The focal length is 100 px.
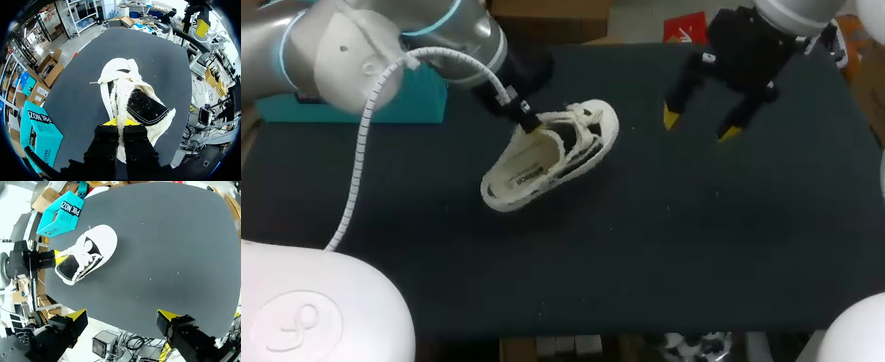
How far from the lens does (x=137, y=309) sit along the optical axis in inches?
12.89

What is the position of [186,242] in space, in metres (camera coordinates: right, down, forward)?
(0.223, -0.101, 0.272)

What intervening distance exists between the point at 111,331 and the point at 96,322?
26.3 cm

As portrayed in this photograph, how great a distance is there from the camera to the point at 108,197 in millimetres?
419

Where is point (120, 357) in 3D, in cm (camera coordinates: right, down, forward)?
(0.4, 98.1, 81.5)

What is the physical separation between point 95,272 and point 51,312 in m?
1.75

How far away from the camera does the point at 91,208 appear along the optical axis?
455 mm

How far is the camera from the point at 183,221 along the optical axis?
10.80 inches

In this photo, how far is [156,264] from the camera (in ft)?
1.02

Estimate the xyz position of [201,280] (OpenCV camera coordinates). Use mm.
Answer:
(269, 28, 244)

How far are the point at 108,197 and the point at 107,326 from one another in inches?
53.10

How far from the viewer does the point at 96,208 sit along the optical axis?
17.37 inches

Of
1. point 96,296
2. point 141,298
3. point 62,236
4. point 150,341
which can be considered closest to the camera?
point 141,298

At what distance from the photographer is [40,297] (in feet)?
5.14

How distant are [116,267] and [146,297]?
152 millimetres

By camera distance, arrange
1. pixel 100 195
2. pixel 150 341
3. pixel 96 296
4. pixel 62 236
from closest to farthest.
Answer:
pixel 96 296
pixel 100 195
pixel 62 236
pixel 150 341

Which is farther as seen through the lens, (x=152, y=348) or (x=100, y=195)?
(x=152, y=348)

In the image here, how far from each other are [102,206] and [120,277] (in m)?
0.38

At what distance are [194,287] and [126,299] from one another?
0.24 m

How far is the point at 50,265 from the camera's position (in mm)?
225

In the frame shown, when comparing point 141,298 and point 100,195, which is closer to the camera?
point 141,298

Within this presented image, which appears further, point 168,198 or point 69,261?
point 168,198

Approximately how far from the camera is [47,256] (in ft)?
0.72
